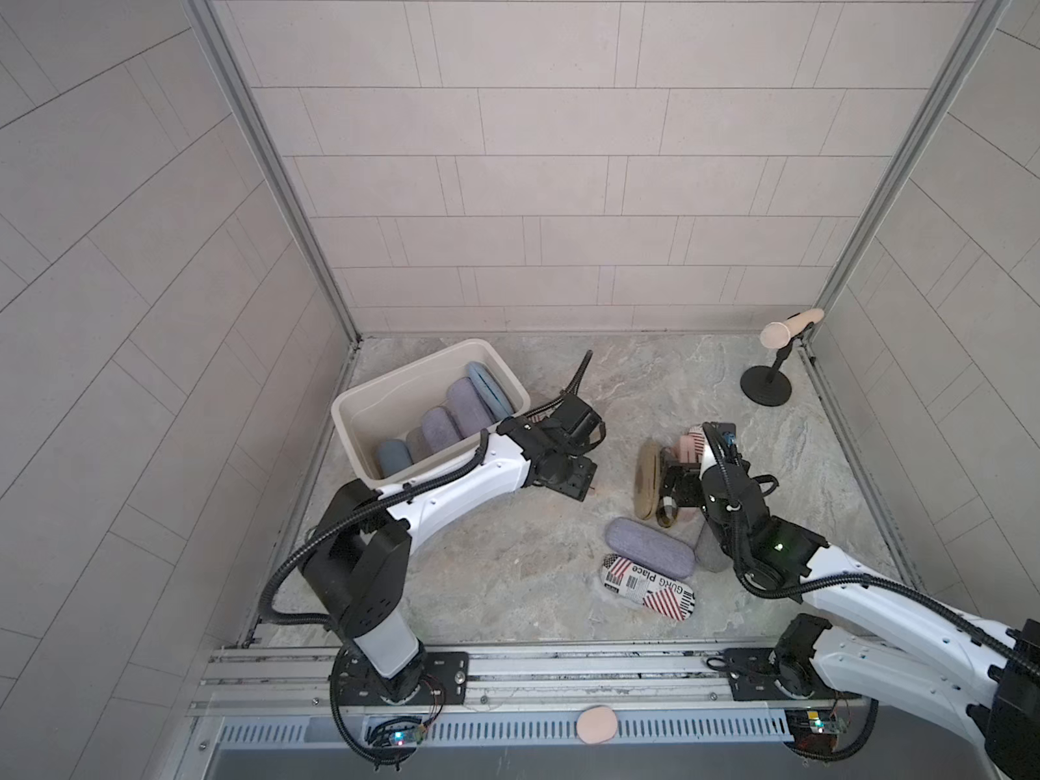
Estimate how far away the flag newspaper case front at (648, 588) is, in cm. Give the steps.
Endpoints: (601, 568), (695, 609)
Physical size ≈ 16.5 cm
Size in the image = √((695 - 601)² + (609 - 568)²) = 103 px
Focal length ≈ 480 px
Depth = focal length · physical size / size in the image = 480 · 16.5 / 103 = 76.9 cm
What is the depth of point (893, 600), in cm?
49.4
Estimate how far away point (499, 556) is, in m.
0.87
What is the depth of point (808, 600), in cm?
55.6
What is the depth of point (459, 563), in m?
0.86
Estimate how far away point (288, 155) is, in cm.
90.7
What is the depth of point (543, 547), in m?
0.88
